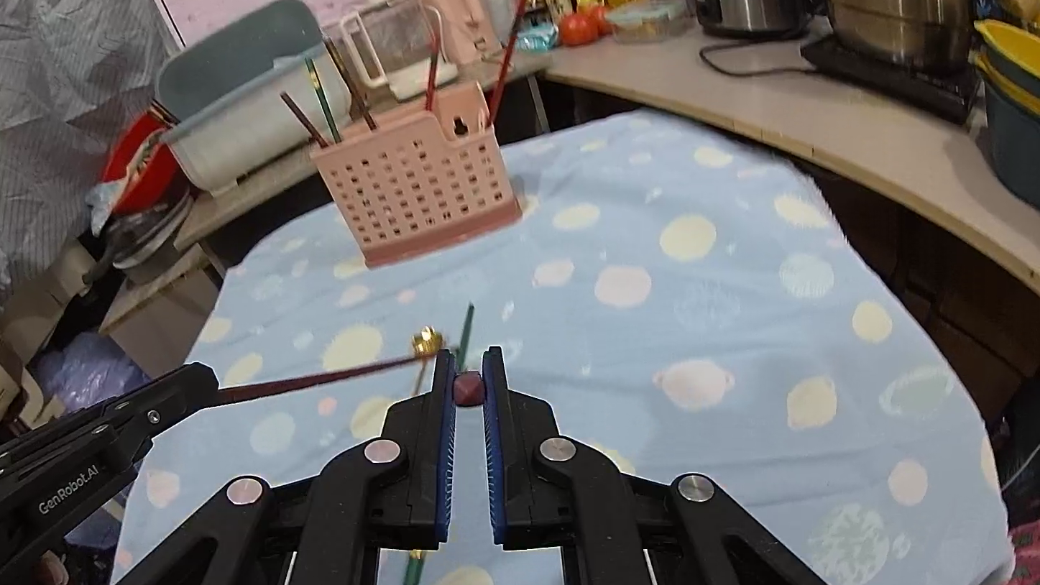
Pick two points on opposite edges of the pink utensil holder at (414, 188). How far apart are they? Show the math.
True size ≈ 18.1 cm
Edges: (339, 208), (498, 147)
Size in the image = √((498 − 339)² + (208 − 147)²) = 170 px
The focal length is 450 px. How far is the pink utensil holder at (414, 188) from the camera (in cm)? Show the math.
Distance = focal length × true size ÷ size in the image = 450 × 18.1 ÷ 170 = 47.9 cm
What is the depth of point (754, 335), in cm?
25.9
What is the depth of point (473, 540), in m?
0.216
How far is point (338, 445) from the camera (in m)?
0.304
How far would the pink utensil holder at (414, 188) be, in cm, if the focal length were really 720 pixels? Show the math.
Distance = focal length × true size ÷ size in the image = 720 × 18.1 ÷ 170 = 76.7 cm
